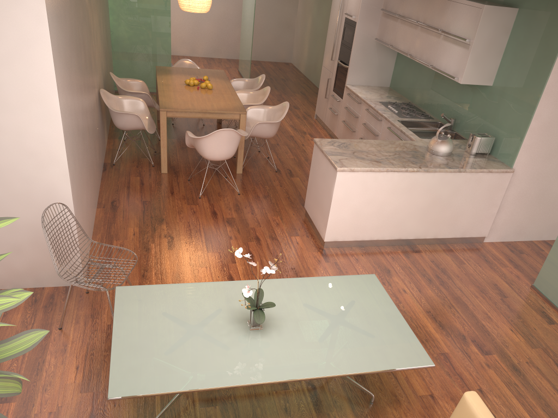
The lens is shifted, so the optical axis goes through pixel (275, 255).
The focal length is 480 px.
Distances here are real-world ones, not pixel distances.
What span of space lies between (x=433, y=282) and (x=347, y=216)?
41.0 inches

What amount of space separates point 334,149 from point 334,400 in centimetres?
257

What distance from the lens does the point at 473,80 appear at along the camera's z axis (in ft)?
16.6

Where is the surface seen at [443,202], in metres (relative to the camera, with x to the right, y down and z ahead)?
(1.73, -0.54, 4.94)

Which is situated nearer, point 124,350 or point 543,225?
point 124,350

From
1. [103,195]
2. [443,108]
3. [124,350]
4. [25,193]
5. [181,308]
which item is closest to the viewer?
[124,350]

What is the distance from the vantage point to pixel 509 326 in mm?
4180

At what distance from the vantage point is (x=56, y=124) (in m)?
3.27

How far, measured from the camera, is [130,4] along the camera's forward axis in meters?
7.94

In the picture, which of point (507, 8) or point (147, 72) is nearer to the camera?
point (507, 8)

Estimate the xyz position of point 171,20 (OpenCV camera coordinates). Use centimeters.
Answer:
(-241, -548, 1119)

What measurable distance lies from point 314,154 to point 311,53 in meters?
6.71

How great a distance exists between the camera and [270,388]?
10.9 feet

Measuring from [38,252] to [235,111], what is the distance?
297cm

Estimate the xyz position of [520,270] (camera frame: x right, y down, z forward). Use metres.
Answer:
(2.54, 0.15, 4.99)

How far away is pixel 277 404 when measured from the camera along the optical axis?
127 inches

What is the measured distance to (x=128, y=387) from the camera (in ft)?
8.20

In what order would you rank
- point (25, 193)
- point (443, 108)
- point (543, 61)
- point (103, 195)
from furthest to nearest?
point (443, 108), point (103, 195), point (543, 61), point (25, 193)

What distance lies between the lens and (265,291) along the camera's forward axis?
3.31 meters

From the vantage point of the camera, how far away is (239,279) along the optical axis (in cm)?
433

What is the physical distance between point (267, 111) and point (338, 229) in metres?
2.43

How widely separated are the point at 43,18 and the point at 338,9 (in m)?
5.54

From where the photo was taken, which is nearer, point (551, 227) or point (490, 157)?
point (490, 157)
